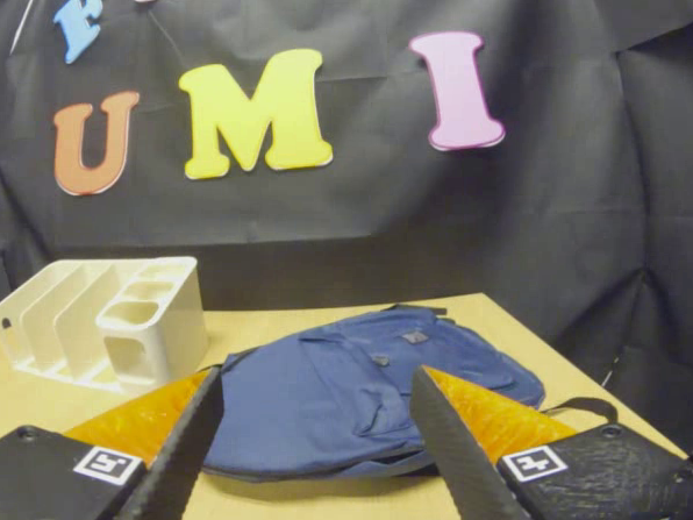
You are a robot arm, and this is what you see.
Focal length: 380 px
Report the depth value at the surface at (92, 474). 5.4 centimetres
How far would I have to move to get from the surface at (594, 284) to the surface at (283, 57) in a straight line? 91.5 centimetres
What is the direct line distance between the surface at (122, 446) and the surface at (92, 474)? 2.1 centimetres
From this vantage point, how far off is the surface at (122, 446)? 7.4 centimetres
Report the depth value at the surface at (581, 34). 59.6 centimetres
